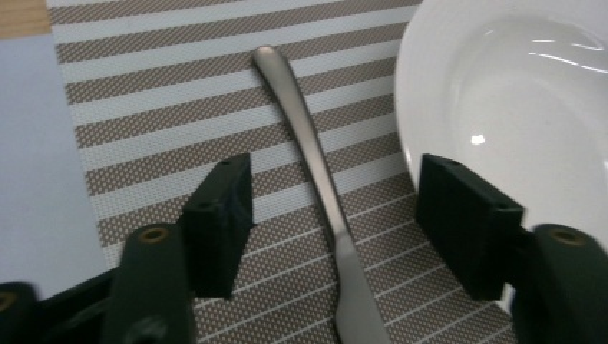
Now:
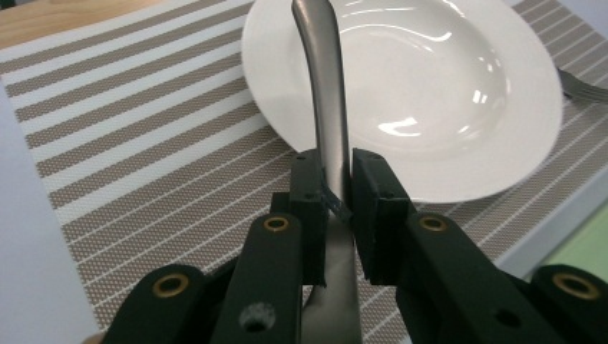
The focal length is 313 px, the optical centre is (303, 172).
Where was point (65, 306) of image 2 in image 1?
out of view
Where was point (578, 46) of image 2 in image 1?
out of view
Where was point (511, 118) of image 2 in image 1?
out of view
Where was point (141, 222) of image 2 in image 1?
hidden
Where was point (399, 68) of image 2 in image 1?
[555, 135]
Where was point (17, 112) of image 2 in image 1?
[68, 88]
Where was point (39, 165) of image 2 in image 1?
[89, 175]
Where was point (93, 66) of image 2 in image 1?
[175, 41]
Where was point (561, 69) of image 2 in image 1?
out of view
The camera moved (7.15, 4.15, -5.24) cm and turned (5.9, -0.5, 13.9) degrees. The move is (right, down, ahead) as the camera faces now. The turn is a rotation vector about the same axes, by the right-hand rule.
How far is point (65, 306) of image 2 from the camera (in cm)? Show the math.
Same point in image 1: out of view, so can't triangulate
Depth by eye ≈ 15.7 cm
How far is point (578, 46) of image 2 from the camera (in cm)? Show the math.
Same point in image 1: out of view, so can't triangulate
Depth by eye ≈ 28.1 cm
